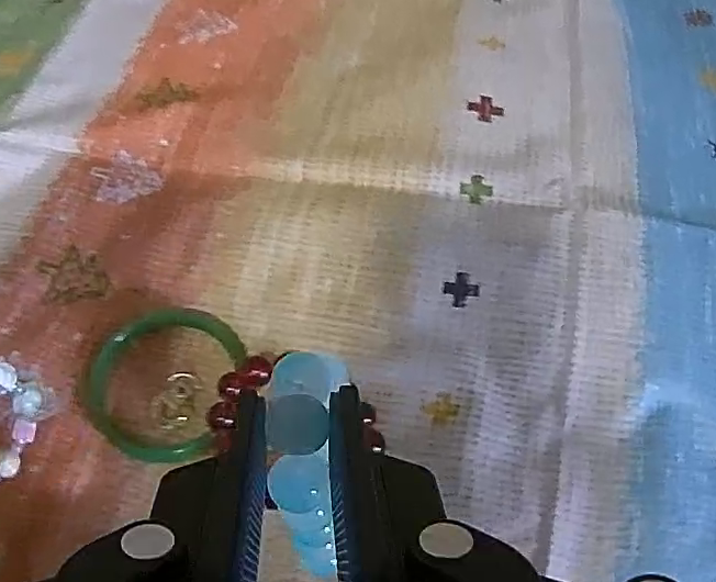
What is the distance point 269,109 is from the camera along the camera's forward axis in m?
0.37

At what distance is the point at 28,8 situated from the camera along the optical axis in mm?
460

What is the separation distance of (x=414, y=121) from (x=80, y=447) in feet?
0.78

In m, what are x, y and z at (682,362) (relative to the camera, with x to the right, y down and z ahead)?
(0.144, 0.033, 0.274)

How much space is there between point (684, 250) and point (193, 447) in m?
0.24

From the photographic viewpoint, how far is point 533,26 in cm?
39.2

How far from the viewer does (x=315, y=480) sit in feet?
0.41

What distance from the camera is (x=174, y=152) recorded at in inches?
14.31

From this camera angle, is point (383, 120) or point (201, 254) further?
point (383, 120)

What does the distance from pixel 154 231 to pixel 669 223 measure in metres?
0.26

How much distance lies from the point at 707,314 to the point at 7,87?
0.45 metres

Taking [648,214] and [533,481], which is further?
[648,214]

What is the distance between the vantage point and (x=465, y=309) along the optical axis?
29.8 cm

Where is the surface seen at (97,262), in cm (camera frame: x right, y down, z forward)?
(-13.4, -1.4, 32.9)

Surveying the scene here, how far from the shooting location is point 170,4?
436mm

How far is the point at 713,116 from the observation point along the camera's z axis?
346mm

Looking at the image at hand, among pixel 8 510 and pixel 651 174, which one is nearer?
pixel 8 510
